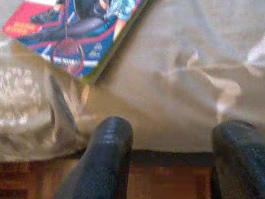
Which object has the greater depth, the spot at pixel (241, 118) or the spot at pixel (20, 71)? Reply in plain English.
I think the spot at pixel (20, 71).
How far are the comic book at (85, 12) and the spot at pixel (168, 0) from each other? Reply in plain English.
Somewhere around 8.2 centimetres.
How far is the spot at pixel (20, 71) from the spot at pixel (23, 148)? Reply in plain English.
Best guess: 12.1 centimetres.
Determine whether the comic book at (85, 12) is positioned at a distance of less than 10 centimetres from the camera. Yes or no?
no
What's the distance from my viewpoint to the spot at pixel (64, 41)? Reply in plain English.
The camera is 25.3 centimetres from the spot at pixel (64, 41).
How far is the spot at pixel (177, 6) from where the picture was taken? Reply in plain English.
I'd estimate 23.9 centimetres.
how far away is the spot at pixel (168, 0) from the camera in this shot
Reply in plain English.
About 24.2 centimetres from the camera.
